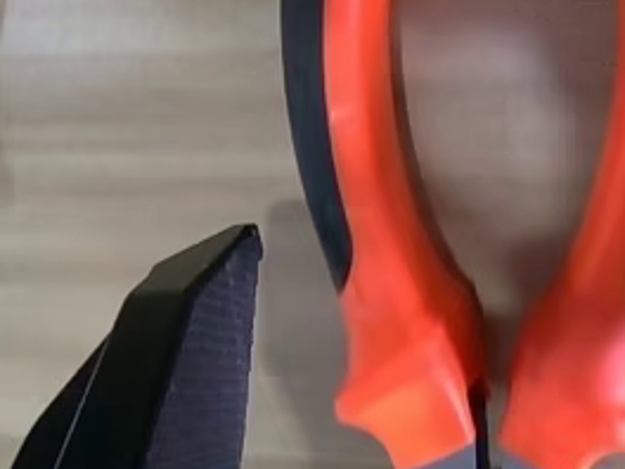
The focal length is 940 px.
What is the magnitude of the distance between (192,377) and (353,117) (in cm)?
4.5

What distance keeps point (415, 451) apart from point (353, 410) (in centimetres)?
1.1

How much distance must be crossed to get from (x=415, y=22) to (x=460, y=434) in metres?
0.064

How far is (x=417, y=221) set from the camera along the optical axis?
140mm

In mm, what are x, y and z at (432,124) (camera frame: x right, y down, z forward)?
(19, -18, 148)

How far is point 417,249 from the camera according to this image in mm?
137

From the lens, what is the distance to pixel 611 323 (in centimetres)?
12.3

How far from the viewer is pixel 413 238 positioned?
0.448 feet

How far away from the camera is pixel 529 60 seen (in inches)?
5.51

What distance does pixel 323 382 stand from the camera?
170mm

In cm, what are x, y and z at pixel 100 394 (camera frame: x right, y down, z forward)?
(-2.0, 1.5, 9.4)

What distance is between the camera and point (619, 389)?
0.414 feet

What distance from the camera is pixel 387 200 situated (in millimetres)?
134

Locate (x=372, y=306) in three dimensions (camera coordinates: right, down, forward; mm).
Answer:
(9, 10, 137)

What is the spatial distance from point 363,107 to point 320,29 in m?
0.012

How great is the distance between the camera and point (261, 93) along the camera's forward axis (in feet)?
0.533
